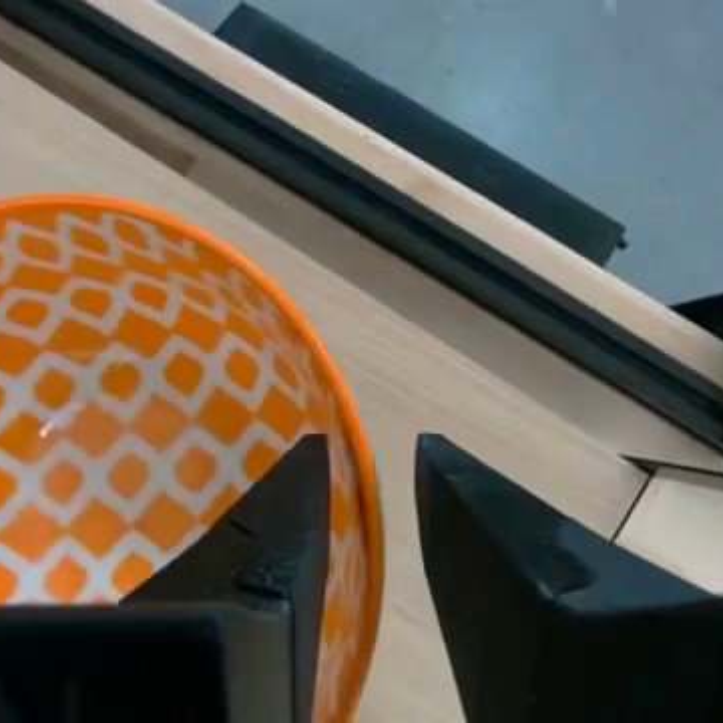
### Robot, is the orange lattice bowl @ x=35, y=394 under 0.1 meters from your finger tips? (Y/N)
Y

